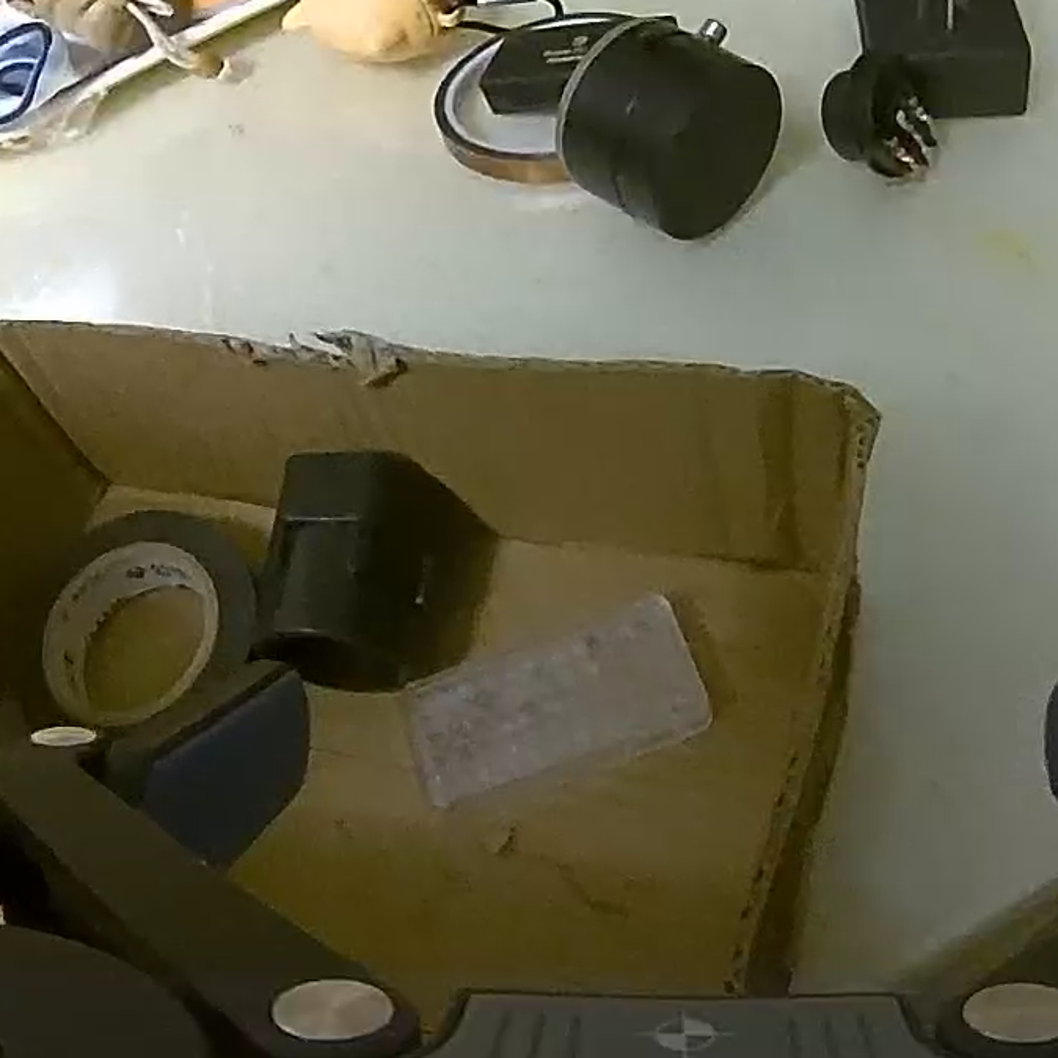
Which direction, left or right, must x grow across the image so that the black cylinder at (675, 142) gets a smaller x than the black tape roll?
left
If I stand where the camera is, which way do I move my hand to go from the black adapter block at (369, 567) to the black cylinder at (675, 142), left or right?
right
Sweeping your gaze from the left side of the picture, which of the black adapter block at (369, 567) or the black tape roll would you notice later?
the black adapter block
